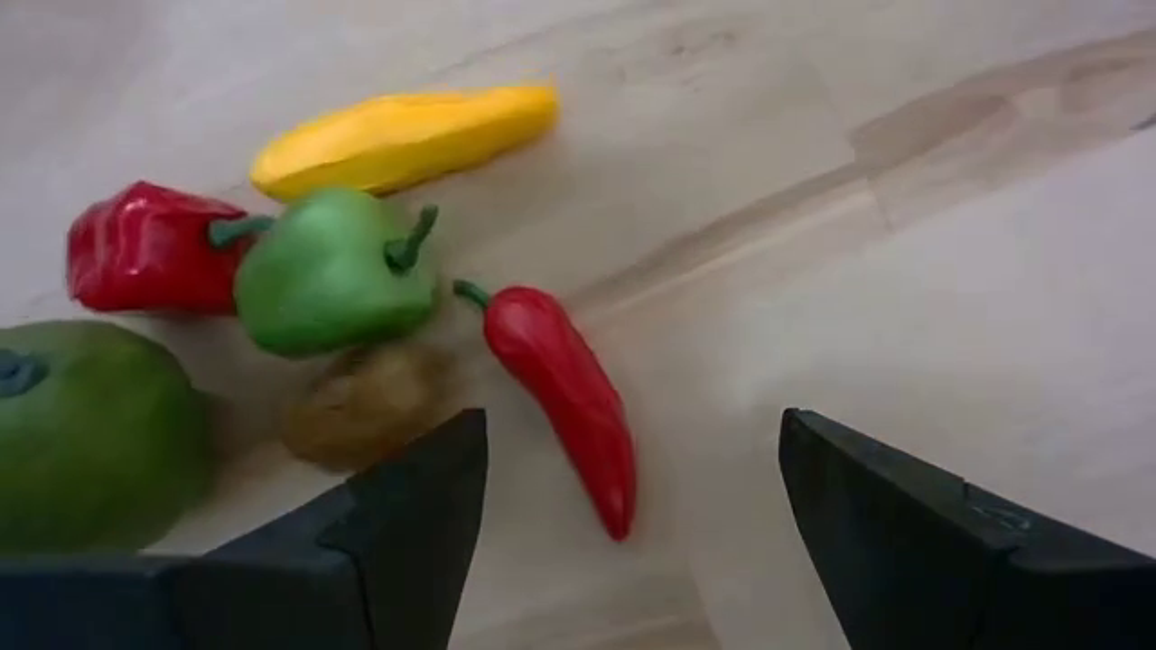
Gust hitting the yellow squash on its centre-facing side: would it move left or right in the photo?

left

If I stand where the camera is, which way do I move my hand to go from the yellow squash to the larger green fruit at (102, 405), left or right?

left

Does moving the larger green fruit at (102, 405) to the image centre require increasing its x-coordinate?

yes

